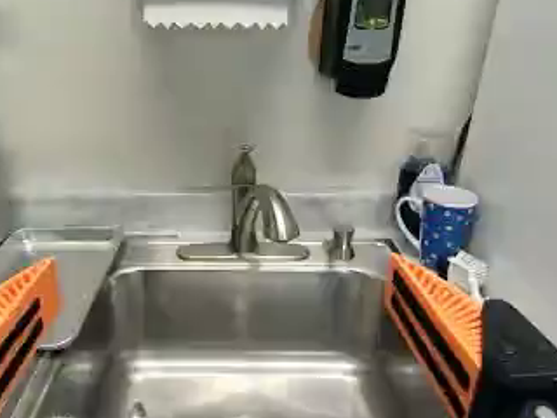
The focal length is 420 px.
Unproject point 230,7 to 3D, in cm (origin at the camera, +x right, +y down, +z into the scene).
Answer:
(-6.5, -27.4, 54.6)

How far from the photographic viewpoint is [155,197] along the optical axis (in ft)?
2.807

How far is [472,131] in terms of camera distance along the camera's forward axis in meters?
0.806

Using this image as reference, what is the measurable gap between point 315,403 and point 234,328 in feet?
0.643

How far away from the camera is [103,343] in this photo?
2.310 feet

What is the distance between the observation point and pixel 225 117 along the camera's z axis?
815mm

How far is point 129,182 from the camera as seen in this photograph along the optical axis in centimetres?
85.7

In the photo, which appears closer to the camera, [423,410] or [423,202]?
[423,410]

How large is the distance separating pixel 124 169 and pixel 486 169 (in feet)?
2.244

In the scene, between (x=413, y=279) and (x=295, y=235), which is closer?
(x=413, y=279)

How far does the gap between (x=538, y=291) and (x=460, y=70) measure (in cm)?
40.6

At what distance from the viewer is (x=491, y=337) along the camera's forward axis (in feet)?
0.446

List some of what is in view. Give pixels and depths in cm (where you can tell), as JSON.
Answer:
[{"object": "metal tray", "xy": [67, 256], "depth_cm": 78.7}, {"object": "blue spotted mug", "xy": [446, 227], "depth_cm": 78.0}, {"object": "steel sink", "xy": [248, 338], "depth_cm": 85.0}, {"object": "faucet", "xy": [260, 216]}]

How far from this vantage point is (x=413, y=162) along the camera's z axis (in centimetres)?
86.1

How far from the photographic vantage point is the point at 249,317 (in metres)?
0.834

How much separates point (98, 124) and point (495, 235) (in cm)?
75.1

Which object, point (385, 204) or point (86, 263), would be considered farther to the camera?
point (385, 204)

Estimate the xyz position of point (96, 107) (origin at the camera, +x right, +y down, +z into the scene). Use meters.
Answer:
(-0.361, -0.200, 0.774)
